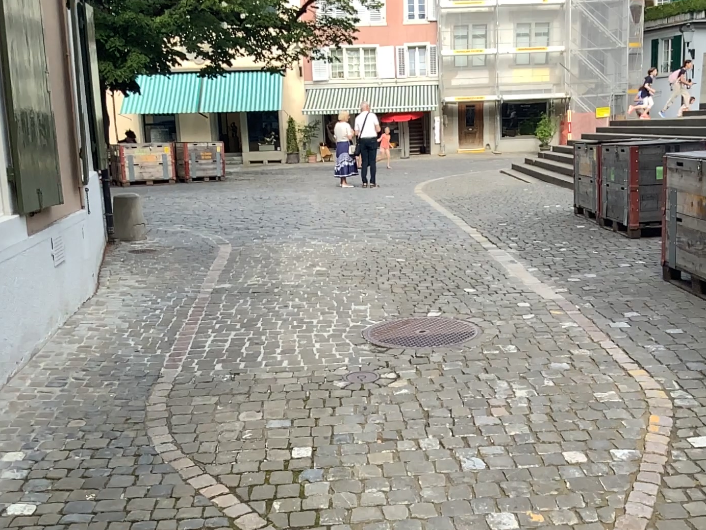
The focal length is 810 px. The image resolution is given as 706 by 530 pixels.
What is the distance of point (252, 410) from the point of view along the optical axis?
3811 millimetres

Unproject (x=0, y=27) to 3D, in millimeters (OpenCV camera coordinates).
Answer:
(-1869, -1258, 4409)

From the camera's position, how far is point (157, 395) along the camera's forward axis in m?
4.04

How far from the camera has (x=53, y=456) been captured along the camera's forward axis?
131 inches

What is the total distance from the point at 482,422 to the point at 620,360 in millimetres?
1130

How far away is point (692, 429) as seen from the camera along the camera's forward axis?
3330 millimetres

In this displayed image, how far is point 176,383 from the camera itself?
420cm

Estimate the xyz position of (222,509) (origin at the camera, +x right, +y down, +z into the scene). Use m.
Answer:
(-0.46, 0.86, 2.88)

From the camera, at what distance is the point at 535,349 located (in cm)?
453

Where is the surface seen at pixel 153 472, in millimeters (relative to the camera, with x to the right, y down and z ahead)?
(-776, 805, 3199)

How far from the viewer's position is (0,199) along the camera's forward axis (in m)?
4.45

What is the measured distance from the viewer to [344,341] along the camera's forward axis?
4.84 metres

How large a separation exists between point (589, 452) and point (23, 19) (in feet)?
12.6

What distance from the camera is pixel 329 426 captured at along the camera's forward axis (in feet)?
11.8
